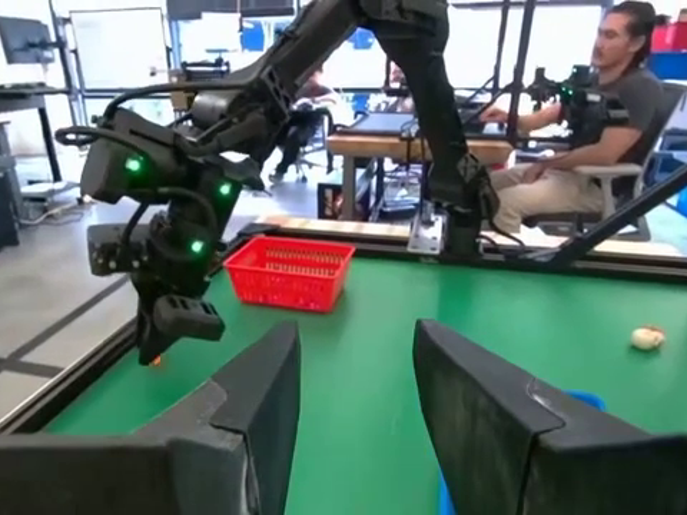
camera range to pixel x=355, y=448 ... 38 centimetres
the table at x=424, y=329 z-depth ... 10 centimetres
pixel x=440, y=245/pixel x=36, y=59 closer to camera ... pixel x=440, y=245
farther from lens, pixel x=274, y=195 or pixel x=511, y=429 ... pixel x=274, y=195
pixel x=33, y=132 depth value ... 374 centimetres
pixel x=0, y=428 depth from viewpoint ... 35 centimetres
